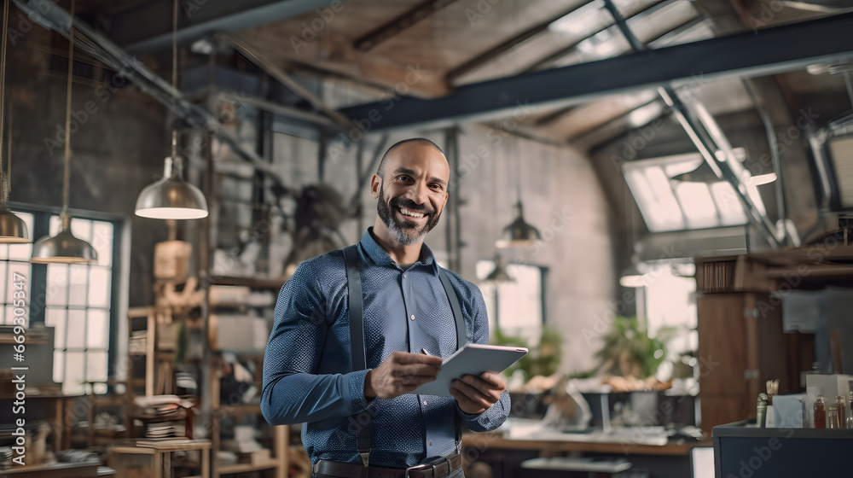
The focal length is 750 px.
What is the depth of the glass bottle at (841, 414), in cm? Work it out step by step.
Endpoints: (839, 395), (842, 428)
Physical size ≈ 16.2 cm
Apparent size = √((842 - 839)² + (428 - 395)²) = 33 px
Distance = focal length × physical size / apparent size = 750 × 16.2 / 33 = 368.2 cm
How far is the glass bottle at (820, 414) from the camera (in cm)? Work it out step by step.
Endpoints: (818, 396), (820, 429)
Physical size ≈ 16.3 cm
Apparent size = √((820 - 818)² + (429 - 396)²) = 33 px
Distance = focal length × physical size / apparent size = 750 × 16.3 / 33 = 370.5 cm
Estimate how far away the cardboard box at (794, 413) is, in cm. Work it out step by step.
Endpoints: (773, 409), (811, 409)
Physical size ≈ 18.9 cm
Apparent size = 811 - 773 = 38 px
Distance = focal length × physical size / apparent size = 750 × 18.9 / 38 = 373.0 cm
